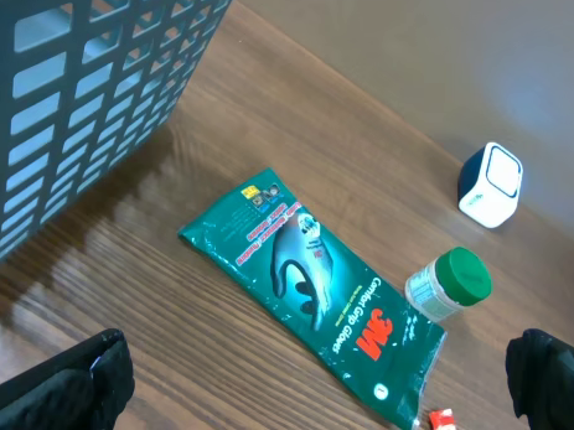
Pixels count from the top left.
Question: If the grey grid and the pack were packed into a tray keeping their left-to-right order from the photo, which end would the pack go in, left or right?
Answer: right

Question: If you were aiming the camera, would you swing it right or left to put the grey grid dead centre?
Answer: left

Question: A horizontal line sweeps down the photo from the top edge. Which of the pack or the grey grid does it touch first?
Answer: the grey grid

Question: If the gripper moved a little to the right in this view, would it get closer to the pack?
Answer: yes

